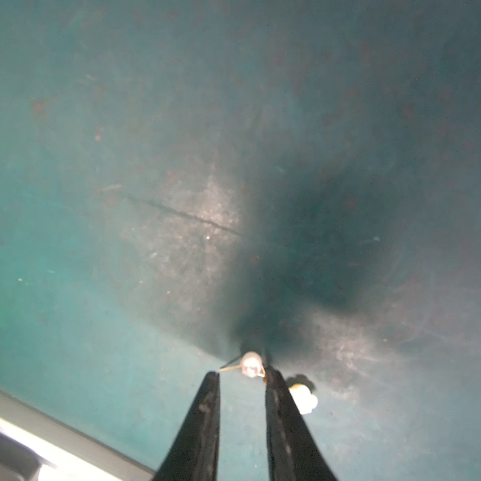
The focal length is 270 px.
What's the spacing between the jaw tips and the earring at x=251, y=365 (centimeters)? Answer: 1.0 cm in a straight line.
